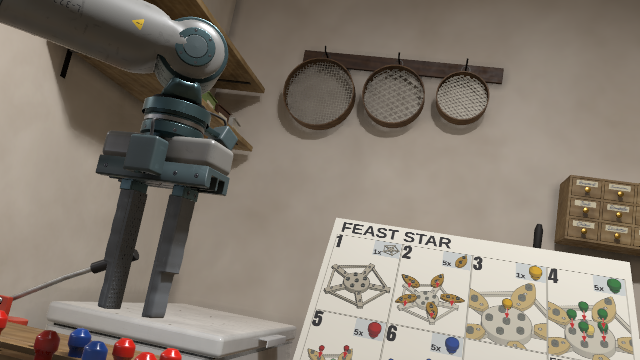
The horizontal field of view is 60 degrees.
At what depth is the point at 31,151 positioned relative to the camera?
5.006ft

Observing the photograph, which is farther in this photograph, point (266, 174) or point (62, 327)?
point (266, 174)

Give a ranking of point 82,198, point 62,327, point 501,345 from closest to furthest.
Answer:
point 501,345 → point 62,327 → point 82,198

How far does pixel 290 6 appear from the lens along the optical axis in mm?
2693

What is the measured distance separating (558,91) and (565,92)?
28 mm

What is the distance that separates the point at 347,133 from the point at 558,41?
3.281 feet

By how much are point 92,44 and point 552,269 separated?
64.7cm

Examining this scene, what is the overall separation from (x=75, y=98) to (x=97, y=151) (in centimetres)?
20.9

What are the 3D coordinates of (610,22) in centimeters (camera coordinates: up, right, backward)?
(68.0, 125.5, -240.3)

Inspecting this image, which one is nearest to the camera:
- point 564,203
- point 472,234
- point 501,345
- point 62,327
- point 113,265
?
point 113,265

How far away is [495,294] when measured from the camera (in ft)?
2.481

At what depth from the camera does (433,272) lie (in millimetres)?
788

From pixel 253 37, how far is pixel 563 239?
5.415ft

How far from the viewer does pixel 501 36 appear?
2.474 m

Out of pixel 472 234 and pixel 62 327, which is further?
pixel 472 234

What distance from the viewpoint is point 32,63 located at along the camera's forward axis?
1484 millimetres

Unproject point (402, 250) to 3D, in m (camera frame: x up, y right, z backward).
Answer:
(-0.104, 0.121, -0.818)

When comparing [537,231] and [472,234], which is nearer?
[537,231]

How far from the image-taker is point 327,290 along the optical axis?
0.782m

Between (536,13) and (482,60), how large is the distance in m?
0.319

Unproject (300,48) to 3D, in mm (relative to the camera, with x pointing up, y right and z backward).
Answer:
(623, -92, -2634)

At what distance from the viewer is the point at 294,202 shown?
2.471 metres

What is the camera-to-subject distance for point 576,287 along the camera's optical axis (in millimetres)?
753
